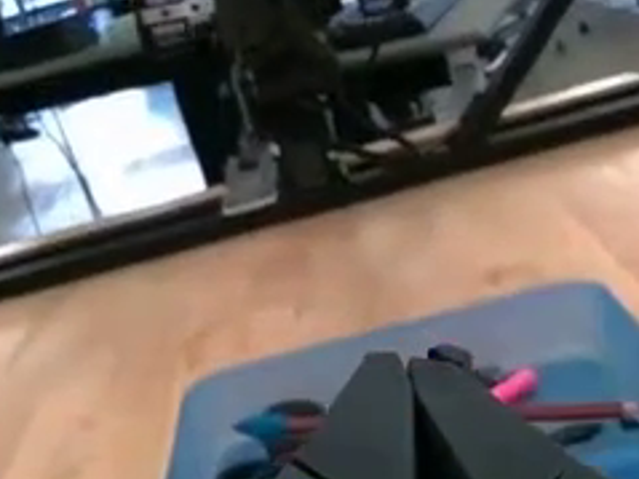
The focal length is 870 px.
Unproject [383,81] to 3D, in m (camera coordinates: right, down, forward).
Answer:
(0.075, -0.187, 1.025)

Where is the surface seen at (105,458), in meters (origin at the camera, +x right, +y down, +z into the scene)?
(-0.120, 0.123, 0.486)

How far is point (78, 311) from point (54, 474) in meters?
0.249

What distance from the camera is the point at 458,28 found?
1.053 m

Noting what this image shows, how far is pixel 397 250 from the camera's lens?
64.3 centimetres

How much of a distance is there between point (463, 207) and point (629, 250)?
0.563 feet

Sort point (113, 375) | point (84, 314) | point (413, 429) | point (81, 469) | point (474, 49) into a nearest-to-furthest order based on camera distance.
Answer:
point (413, 429) < point (81, 469) < point (113, 375) < point (84, 314) < point (474, 49)

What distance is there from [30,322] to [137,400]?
23.1 centimetres

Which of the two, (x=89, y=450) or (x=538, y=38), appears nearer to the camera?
(x=89, y=450)

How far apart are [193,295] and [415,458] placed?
600 mm

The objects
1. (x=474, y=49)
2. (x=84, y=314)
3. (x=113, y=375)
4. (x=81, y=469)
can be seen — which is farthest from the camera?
(x=474, y=49)

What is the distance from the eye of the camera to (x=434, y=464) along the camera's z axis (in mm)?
86

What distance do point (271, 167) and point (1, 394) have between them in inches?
13.38

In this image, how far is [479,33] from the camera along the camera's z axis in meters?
1.025

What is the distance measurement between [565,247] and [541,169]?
0.160 meters

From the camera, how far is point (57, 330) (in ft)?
2.267

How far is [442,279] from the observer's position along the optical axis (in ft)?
1.876

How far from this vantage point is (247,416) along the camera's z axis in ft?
1.440

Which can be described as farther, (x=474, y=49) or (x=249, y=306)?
(x=474, y=49)

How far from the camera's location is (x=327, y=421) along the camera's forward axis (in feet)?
0.282

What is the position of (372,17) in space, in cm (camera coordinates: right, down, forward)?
(6.5, -27.0, 105.3)

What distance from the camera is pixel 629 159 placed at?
673 mm

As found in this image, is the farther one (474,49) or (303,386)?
(474,49)
